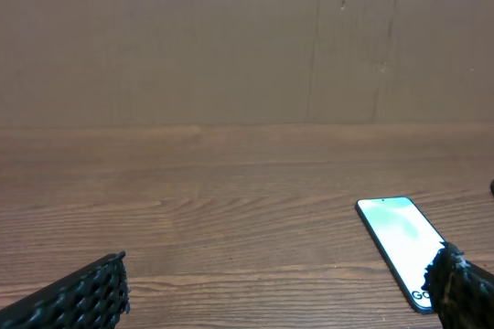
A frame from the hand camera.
Q: Along the approach direction, how far must the gripper still advance to reach the phone located at (408, 238)?
A: Around 190 millimetres
Q: Lateral offset, tool tip to the phone located at (408, 238)?
A: Right 155 millimetres
